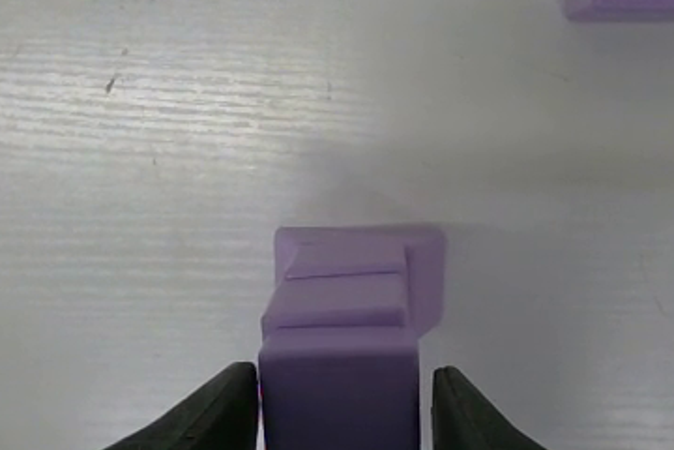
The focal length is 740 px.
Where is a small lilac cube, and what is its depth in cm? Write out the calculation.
Position in the image: (339, 387)
Edges: (263, 410), (418, 410)
Apparent span = 418 - 263 = 155 px
Physical span ≈ 2.9 cm
Depth = focal length * physical span / apparent span = 740 * 2.9 / 155 = 13.8 cm
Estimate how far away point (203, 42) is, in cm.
21.6
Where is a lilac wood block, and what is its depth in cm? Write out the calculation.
Position in the image: (336, 302)
Edges: (266, 308), (407, 298)
Apparent span = sqrt((407 - 266)^2 + (308 - 298)^2) = 141 px
Physical span ≈ 2.9 cm
Depth = focal length * physical span / apparent span = 740 * 2.9 / 141 = 15.2 cm
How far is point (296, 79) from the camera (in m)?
0.218
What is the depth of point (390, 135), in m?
0.222
